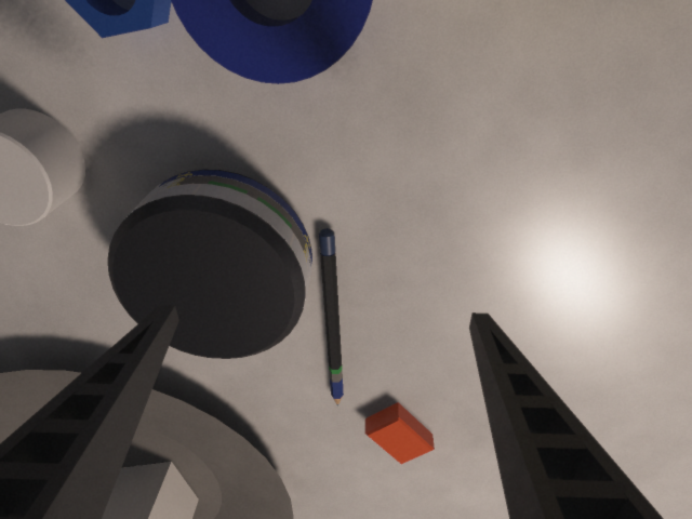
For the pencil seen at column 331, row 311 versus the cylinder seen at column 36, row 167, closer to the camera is the cylinder.
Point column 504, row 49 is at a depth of 18.1 cm.
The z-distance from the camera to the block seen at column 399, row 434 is 28.0 cm.
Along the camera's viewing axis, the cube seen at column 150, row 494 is 30.2 cm out.
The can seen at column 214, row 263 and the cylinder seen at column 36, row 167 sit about 7.6 cm from each other.
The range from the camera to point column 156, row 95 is 19.7 cm.
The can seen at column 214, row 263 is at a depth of 19.7 cm.
